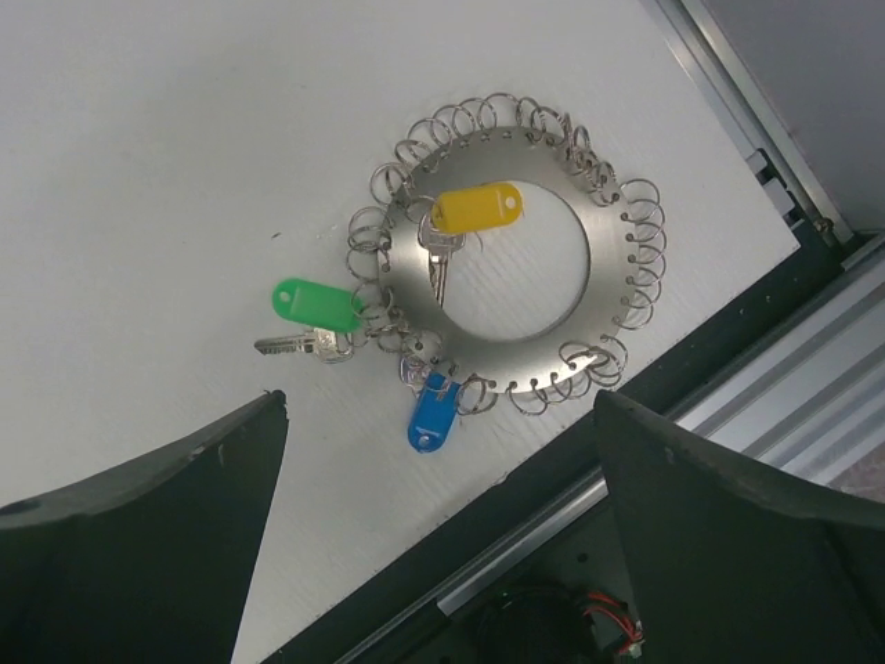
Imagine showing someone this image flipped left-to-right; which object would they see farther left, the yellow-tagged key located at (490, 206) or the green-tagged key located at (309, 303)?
the yellow-tagged key
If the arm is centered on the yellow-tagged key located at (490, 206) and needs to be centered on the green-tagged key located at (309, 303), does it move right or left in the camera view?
left
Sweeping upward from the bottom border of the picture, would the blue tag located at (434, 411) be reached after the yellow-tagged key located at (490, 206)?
no
